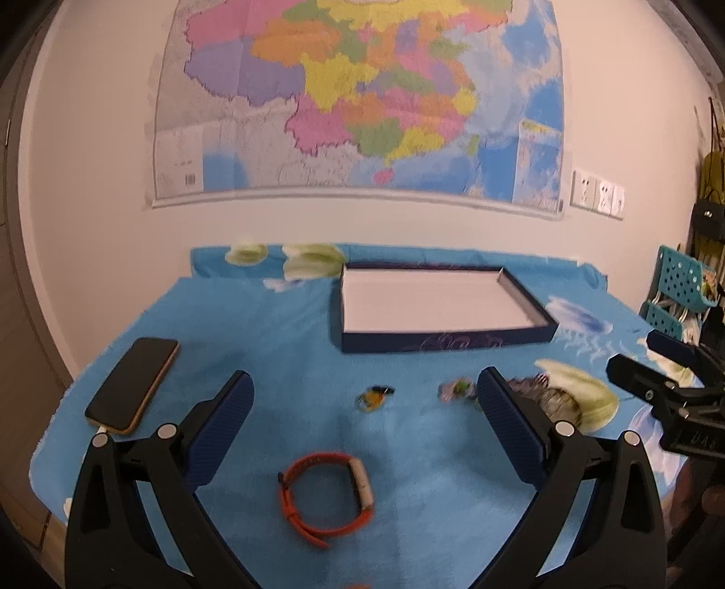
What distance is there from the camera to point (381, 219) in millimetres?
520

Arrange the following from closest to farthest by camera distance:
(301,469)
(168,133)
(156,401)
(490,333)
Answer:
(301,469)
(156,401)
(490,333)
(168,133)

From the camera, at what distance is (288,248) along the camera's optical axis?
51.8cm

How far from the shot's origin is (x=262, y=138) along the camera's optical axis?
1.440 feet

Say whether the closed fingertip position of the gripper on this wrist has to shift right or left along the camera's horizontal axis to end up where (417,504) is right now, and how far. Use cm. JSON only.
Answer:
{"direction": "right", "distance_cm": 3.8}

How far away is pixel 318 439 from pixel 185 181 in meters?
0.545

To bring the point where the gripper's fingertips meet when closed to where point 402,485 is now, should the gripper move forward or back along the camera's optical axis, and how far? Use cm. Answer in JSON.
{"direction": "forward", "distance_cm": 3.9}

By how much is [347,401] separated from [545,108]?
0.675 metres

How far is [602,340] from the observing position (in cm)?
32.9

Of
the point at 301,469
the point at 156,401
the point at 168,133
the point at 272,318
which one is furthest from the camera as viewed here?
the point at 168,133

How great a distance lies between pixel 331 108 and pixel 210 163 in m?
0.257

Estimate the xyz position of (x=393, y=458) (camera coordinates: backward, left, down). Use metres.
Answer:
(-0.192, -0.022, 0.131)

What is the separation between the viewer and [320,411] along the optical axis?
0.233 meters

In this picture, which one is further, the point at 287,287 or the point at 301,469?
the point at 287,287

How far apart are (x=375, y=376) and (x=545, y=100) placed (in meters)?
0.653

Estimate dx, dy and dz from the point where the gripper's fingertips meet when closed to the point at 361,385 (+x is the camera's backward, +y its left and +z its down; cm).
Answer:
(-13.7, 0.3, 5.8)

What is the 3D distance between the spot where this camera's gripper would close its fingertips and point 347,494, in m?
0.115

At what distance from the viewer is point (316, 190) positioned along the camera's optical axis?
49.0 centimetres

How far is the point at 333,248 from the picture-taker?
0.523 meters

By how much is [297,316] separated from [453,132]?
0.429 m

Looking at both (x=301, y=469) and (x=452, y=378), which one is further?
(x=452, y=378)

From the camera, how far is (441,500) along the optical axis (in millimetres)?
155

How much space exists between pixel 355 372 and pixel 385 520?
160 mm

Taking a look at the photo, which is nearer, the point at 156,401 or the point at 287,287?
the point at 156,401

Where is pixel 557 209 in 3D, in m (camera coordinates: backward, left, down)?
(-0.517, -0.448, -0.194)

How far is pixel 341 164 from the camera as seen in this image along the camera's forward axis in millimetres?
471

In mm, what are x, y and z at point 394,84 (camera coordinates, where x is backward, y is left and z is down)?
(-404, -55, -378)
